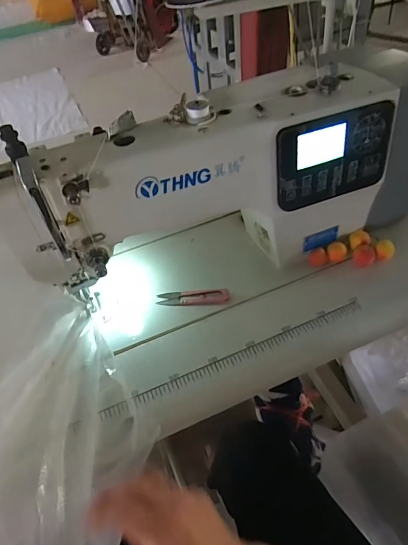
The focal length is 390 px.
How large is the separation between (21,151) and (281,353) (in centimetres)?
36.6

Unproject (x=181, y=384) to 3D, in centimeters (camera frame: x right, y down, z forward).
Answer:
(-2.7, 13.2, 45.5)

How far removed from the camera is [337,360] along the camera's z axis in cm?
113.5

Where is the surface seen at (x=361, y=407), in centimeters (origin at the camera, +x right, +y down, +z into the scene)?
(42.1, 36.1, 103.3)

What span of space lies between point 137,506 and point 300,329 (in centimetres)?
27.2

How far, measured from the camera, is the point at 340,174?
46.4cm

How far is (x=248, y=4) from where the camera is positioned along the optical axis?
65.9 centimetres

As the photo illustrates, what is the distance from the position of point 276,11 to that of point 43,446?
3.376ft

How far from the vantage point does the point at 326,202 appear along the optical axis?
19.65 inches

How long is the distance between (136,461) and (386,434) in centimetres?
46.8

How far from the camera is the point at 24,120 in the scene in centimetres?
248.1

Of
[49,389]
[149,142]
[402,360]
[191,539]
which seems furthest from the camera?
[402,360]

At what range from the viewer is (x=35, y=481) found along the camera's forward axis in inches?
14.83

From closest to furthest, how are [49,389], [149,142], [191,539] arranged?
[191,539], [149,142], [49,389]

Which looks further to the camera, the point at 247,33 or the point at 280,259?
the point at 247,33

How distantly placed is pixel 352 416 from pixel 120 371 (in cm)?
77.7

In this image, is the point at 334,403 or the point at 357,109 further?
the point at 334,403

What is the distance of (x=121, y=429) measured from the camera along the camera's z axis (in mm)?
427

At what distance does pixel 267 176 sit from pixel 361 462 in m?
0.537

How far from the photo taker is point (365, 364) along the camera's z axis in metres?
1.079

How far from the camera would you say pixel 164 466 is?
102.7 cm

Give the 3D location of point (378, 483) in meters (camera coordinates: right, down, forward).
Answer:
(0.294, 0.356, 0.652)

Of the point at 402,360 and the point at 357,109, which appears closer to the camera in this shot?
the point at 357,109
